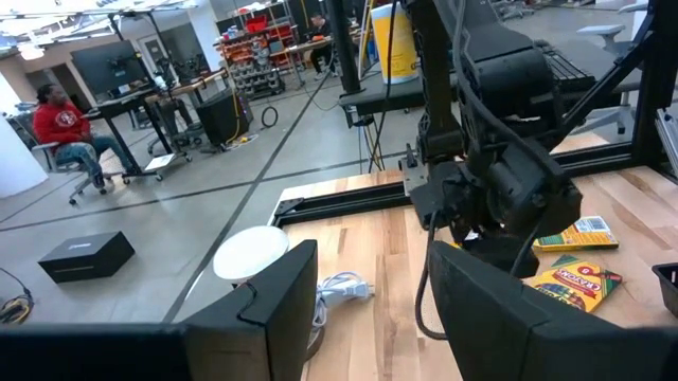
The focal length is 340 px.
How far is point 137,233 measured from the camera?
2.939m

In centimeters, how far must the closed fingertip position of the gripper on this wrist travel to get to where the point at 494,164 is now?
26.8

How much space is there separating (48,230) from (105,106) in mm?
1420

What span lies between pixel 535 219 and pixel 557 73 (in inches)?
30.59

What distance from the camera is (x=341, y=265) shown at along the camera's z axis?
606 millimetres

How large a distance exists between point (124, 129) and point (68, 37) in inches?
55.90

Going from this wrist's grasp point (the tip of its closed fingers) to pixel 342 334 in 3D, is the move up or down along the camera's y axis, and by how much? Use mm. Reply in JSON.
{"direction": "down", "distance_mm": 177}

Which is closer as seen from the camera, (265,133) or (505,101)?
(505,101)

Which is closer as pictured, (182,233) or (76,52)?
(182,233)

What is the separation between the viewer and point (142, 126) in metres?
5.254

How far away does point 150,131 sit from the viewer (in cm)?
525.9

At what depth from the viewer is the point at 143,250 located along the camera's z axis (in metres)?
2.658

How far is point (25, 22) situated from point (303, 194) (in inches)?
226.89

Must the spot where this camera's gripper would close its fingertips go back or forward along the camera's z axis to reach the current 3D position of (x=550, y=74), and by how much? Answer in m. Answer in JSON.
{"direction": "forward", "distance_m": 0.188}

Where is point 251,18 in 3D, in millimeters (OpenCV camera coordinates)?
(-1364, -2651, 5150)

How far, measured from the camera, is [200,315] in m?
0.062

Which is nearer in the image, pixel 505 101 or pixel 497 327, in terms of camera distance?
pixel 497 327

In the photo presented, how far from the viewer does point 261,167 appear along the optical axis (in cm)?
350.8

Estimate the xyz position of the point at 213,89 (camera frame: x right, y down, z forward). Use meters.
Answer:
(-1.930, -1.571, 5.137)

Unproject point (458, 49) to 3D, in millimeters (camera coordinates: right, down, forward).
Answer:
(113, -140, 331)

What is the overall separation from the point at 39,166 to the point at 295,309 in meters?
6.085

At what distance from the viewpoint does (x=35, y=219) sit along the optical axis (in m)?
3.850

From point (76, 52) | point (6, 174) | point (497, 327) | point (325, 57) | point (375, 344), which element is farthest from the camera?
point (325, 57)

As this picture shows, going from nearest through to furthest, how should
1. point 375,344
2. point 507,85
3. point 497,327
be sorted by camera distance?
1. point 497,327
2. point 507,85
3. point 375,344

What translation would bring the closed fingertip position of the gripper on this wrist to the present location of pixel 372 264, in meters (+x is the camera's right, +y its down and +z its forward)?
(0.042, 0.101, 0.479)

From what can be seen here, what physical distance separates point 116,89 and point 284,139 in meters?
1.815

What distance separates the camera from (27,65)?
15.204ft
